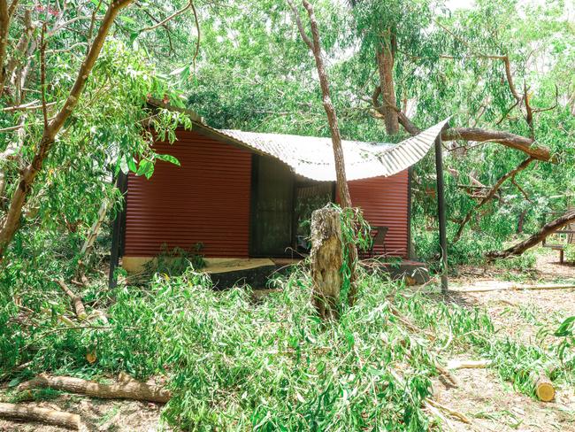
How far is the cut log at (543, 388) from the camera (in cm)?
376.6
